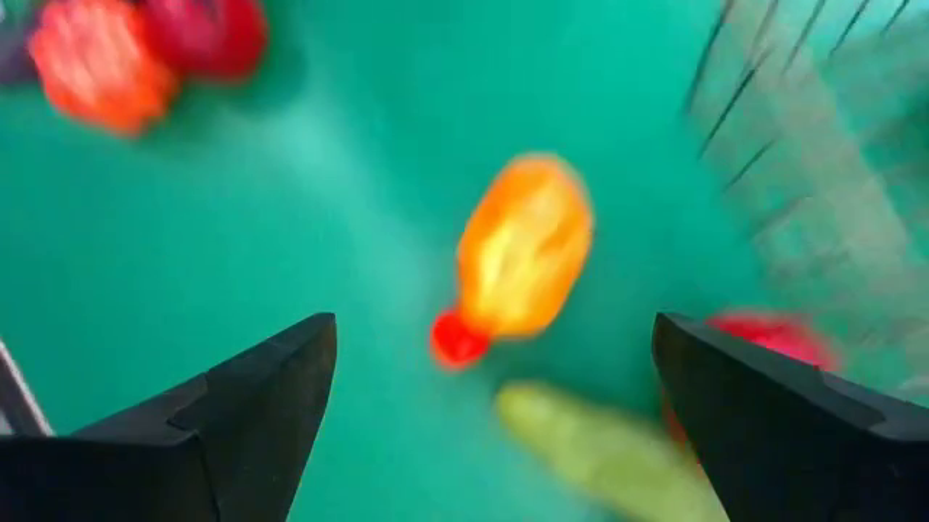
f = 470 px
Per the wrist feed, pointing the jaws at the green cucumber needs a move down.
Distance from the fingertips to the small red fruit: 142 mm.
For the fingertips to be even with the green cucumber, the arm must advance 78 mm.
